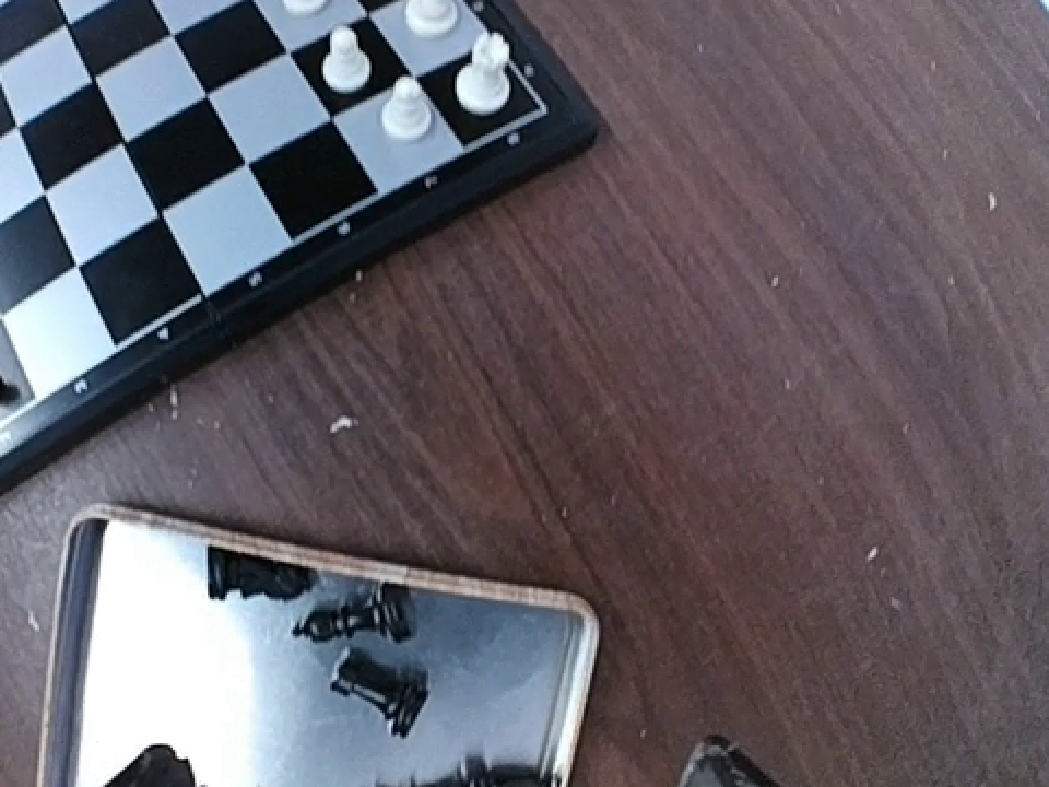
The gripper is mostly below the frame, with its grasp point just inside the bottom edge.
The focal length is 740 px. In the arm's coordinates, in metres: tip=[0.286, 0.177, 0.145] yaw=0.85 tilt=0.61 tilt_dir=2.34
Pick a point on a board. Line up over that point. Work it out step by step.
Board: at (147, 175)
Going straight down, the gripper lands at: (410, 647)
Error right in the picture ≈ -0.085 m
Error up in the picture ≈ 0.150 m
Picture right, in the arm's axes = (cos(yaw), sin(yaw)) = (cos(0.85), sin(0.85)) = (0.660, 0.751)
Picture up, in the arm's axes = (-sin(yaw), cos(yaw)) = (-0.751, 0.660)
Move = error right × picture right + error up × picture up = -0.085 × (0.660, 0.751) + 0.150 × (-0.751, 0.660) = (-0.169, 0.035) m
Goal = tip + move = (0.286, 0.177) + (-0.169, 0.035) = (0.117, 0.212) m
Distance to move = √((-0.169)² + 0.035²) = 0.173 m
Lined up to begin with (within 0.02 m)? 0.173 ≥ 0.02, so no
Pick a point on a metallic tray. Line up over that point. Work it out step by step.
Metallic tray: at (158, 661)
Going straight down, the gripper lands at: (410, 647)
Error right in the picture ≈ -0.081 m
Error up in the picture ≈ -0.006 m
Picture right, in the arm's axes = (cos(yaw), sin(yaw)) = (cos(0.85), sin(0.85)) = (0.660, 0.751)
Picture up, in the arm's axes = (-sin(yaw), cos(yaw)) = (-0.751, 0.660)
Move = error right × picture right + error up × picture up = -0.081 × (0.660, 0.751) + (-0.006) × (-0.751, 0.660) = (-0.049, -0.065) m
Goal = tip + move = (0.286, 0.177) + (-0.049, -0.065) = (0.237, 0.112) m
Distance to move = √((-0.049)² + (-0.065)²) = 0.081 m
Lined up to begin with (within 0.02 m)? 0.081 ≥ 0.02, so no
